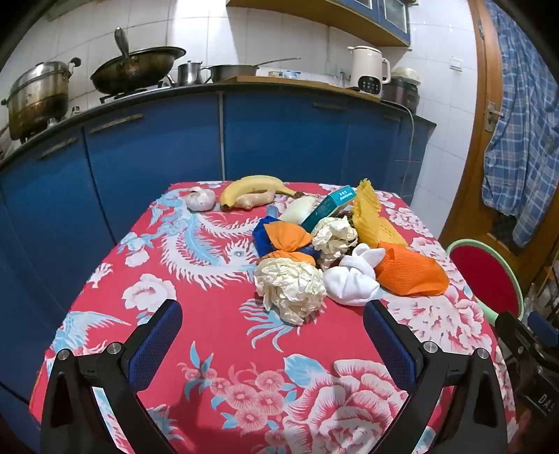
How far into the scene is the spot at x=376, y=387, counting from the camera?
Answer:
13.9 centimeters
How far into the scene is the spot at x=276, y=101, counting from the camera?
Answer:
54.4 centimeters
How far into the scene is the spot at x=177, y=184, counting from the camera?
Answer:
49.6 centimeters
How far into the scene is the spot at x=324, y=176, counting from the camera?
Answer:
78.9 centimeters
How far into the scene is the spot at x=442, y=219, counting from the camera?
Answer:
109.1 centimeters
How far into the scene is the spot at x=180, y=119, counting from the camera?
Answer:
45.8 centimeters
